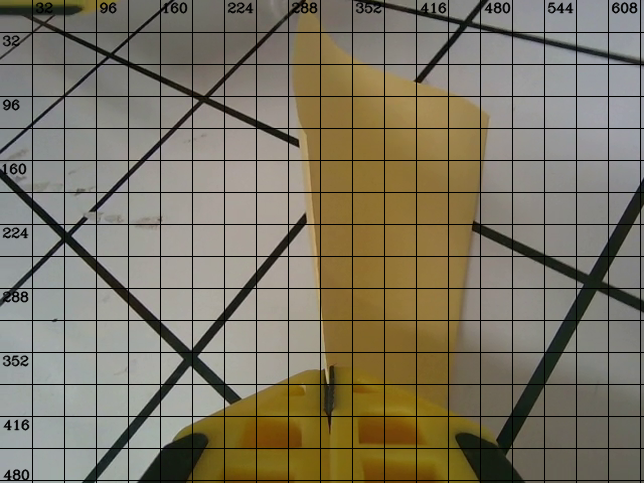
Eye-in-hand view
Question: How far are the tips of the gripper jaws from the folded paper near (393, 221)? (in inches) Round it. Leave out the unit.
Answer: 3

